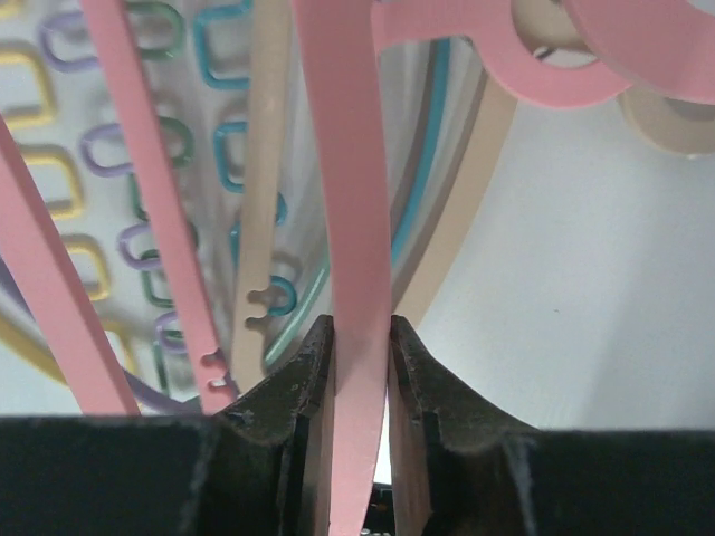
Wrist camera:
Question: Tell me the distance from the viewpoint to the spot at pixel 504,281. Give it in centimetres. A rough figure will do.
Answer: roughly 25 cm

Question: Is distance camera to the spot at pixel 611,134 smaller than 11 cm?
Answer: no

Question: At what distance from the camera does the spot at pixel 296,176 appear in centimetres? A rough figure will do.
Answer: roughly 24 cm

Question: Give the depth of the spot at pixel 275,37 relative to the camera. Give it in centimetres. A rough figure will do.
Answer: roughly 20 cm

